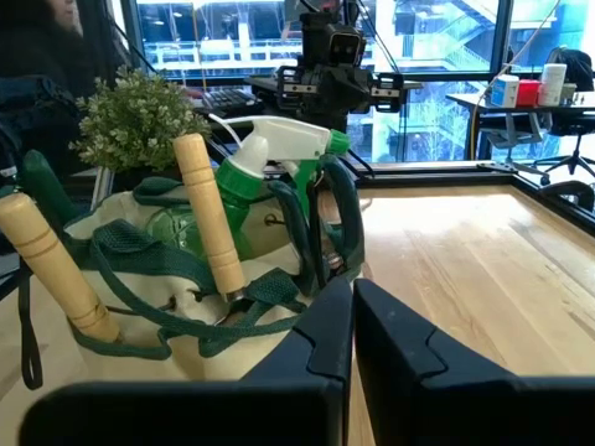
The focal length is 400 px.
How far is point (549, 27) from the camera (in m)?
3.462
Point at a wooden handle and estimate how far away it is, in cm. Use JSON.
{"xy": [15, 212], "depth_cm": 17.6}
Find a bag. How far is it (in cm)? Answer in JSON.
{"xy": [128, 242], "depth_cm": 23.8}
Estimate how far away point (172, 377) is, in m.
0.228
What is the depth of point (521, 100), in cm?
220.8
